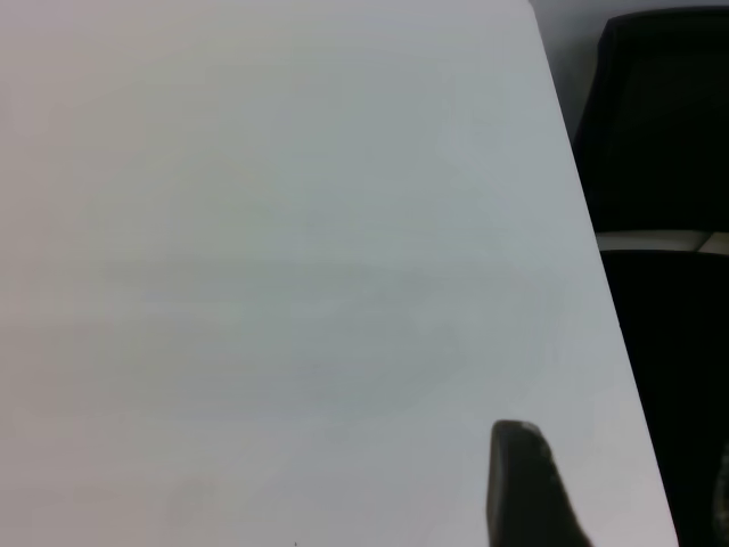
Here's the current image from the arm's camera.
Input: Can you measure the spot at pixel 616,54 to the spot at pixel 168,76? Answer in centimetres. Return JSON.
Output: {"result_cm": 53.5}
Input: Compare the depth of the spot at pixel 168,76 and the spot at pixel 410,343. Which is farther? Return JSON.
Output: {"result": "spot at pixel 168,76"}
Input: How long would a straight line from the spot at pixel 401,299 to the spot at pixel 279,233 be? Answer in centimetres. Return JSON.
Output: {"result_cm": 11.3}
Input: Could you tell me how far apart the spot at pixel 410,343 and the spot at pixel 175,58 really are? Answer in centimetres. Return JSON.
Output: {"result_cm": 35.2}
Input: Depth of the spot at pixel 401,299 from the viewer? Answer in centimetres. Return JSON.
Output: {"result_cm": 53.7}
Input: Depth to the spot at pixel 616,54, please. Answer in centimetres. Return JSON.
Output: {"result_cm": 84.4}
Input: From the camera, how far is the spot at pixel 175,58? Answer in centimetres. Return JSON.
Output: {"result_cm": 64.7}
